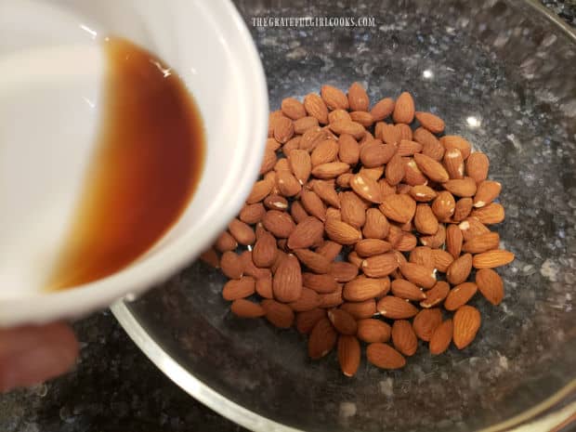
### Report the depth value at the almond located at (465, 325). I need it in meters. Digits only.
0.390

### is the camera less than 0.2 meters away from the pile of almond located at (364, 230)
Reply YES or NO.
NO

